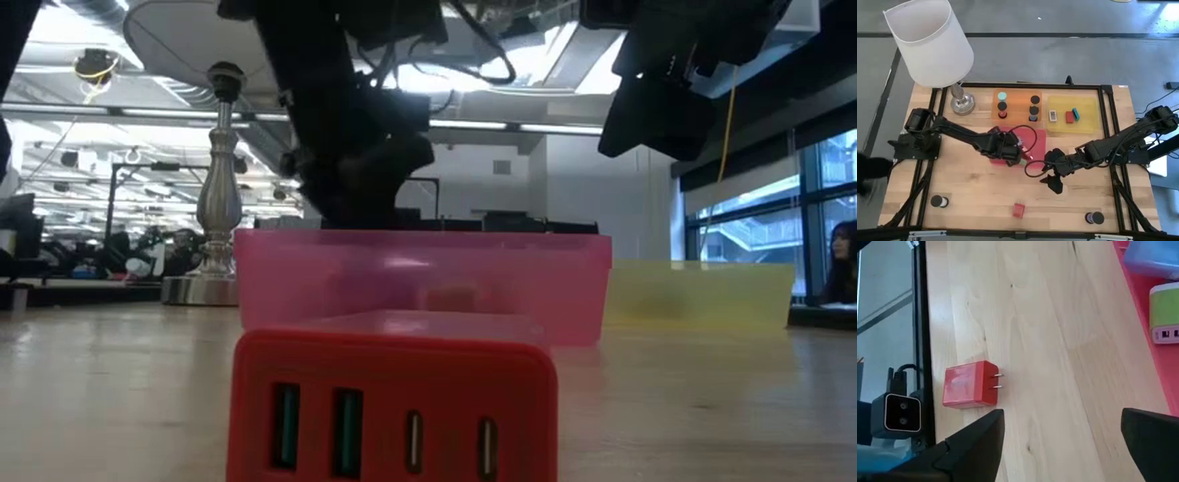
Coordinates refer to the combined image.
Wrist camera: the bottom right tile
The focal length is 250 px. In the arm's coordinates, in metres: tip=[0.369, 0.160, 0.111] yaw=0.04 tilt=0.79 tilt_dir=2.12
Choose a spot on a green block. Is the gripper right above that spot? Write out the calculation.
Green block: pixel (1173, 313)
Spot straight below the gripper: (1119, 438)
Error right in the image ~ 0.055 m
Error up in the image ~ 0.090 m
Image right, in the arm's axes = (cos(yaw), sin(yaw)) = (cos(0.04), sin(0.04)) = (0.999, 0.040)
Image up, in the arm's axes = (-sin(yaw), cos(yaw)) = (-0.040, 0.999)
Move = error right * image right + error up * image up = 0.055 * (0.999, 0.040) + 0.090 * (-0.040, 0.999) = (0.051, 0.092) m
New position = tip + move = (0.369, 0.160) + (0.051, 0.092) = (0.420, 0.252) m
Distance to move = sqrt(0.051**2 + 0.092**2) = 0.105 m
Lined up (within 0.02 m)? 0.105 >= 0.02, so no
